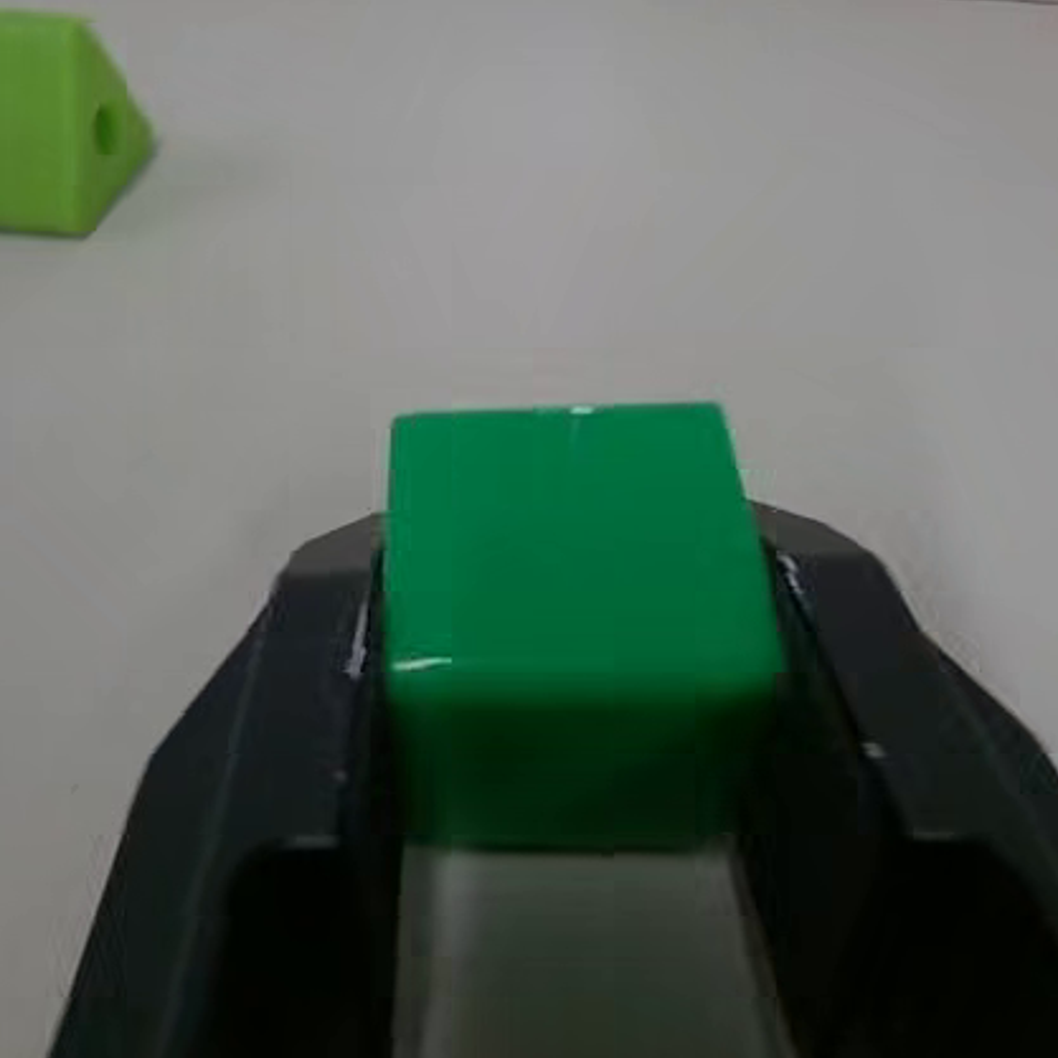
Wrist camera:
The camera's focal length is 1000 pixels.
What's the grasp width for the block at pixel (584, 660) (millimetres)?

27 millimetres

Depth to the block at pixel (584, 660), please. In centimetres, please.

6.7 centimetres

